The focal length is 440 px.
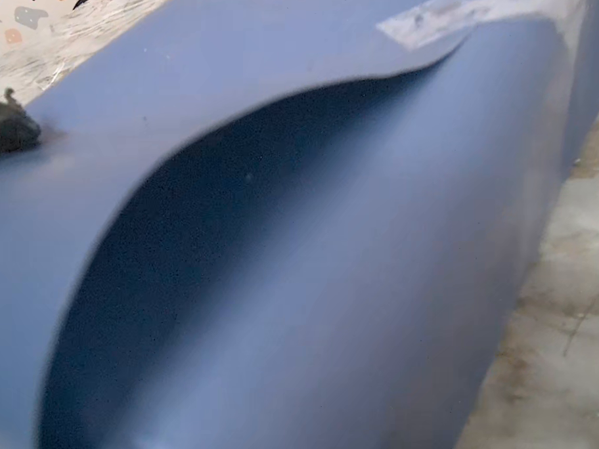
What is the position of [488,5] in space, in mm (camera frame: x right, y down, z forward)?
(41, -44, 99)

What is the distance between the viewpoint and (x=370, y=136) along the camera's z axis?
82mm

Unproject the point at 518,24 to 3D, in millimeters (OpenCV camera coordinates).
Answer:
(46, -39, 95)

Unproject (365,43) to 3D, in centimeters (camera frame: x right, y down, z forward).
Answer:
(1.4, -3.7, 10.0)

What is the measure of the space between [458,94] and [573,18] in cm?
4.1

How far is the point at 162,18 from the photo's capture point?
0.16m

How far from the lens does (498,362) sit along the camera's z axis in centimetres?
11.9

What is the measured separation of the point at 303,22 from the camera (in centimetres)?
11.7

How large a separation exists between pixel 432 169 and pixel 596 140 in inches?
4.71

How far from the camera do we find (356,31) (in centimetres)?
10.5

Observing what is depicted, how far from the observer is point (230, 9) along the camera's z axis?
14.2 cm

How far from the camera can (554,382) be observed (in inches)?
4.37

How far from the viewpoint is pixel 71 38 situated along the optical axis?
1.545 feet

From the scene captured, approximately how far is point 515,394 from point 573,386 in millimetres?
14

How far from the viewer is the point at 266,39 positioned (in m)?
0.12
